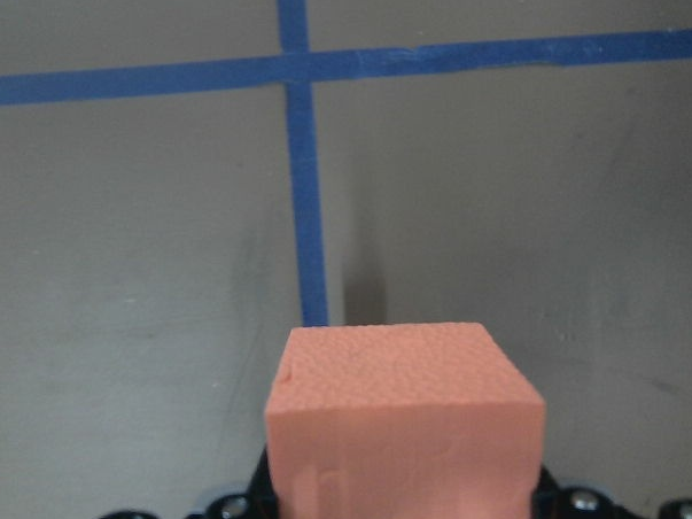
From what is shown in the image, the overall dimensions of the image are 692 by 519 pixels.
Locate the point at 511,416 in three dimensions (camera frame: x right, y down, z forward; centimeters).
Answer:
(3.3, 3.2, 10.6)

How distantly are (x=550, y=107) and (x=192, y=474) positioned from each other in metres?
0.197

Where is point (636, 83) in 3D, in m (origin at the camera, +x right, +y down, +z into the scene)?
(0.104, -0.063, 0.187)

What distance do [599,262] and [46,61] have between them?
21.6 cm

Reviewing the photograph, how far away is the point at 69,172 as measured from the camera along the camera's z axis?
19.7 cm

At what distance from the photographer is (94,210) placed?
0.199m

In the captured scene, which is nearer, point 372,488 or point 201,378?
point 372,488

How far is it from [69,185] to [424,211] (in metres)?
0.132

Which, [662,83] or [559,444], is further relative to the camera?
[559,444]

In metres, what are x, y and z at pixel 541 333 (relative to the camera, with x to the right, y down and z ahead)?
(0.075, 0.028, 0.203)

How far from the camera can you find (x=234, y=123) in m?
0.193

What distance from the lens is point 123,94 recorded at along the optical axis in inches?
7.57

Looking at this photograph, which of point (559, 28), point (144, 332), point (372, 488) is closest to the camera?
point (372, 488)

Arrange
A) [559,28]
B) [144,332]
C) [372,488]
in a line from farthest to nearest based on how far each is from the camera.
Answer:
[144,332] > [559,28] > [372,488]

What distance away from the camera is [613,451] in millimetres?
210

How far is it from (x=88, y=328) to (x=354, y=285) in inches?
4.07

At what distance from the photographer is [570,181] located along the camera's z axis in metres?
0.193

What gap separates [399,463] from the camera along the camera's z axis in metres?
0.108

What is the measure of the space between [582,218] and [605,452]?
0.311 ft

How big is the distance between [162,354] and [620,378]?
17.8 centimetres

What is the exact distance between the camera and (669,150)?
19.1 cm

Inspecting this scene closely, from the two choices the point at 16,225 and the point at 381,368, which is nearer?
the point at 381,368

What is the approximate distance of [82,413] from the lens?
212mm
